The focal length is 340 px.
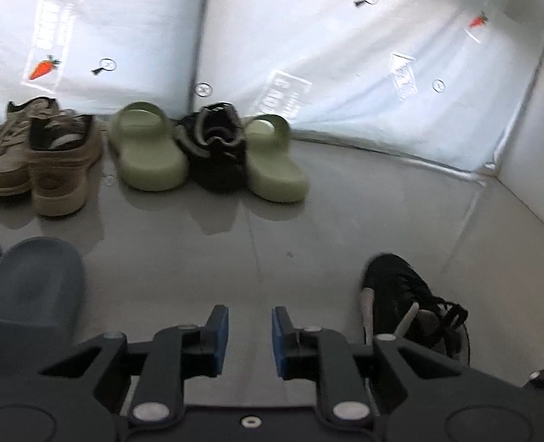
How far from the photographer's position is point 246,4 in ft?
1.73

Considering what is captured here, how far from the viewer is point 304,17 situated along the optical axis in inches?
21.98

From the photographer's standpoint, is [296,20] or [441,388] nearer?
[441,388]

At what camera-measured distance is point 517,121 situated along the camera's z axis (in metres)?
0.79

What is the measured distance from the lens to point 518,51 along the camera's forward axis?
0.64m

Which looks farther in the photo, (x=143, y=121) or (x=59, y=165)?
(x=143, y=121)

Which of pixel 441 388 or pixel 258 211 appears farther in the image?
pixel 258 211

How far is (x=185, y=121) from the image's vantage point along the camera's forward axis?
21.54 inches

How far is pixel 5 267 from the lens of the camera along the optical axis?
25.2 cm

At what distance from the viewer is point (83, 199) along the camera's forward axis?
0.39 metres

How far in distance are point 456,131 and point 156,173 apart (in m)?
0.73

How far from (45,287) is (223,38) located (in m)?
0.52

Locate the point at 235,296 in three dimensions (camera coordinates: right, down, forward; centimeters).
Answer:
(-3.7, 7.6, 33.8)

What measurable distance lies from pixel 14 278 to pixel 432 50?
32.10 inches

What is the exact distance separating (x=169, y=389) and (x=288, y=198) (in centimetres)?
43.4

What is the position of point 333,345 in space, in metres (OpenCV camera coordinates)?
(0.018, 0.035, 0.090)

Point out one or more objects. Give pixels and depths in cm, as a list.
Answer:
- matching black sneaker [219,145]: 44.6 cm

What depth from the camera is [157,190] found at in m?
0.45
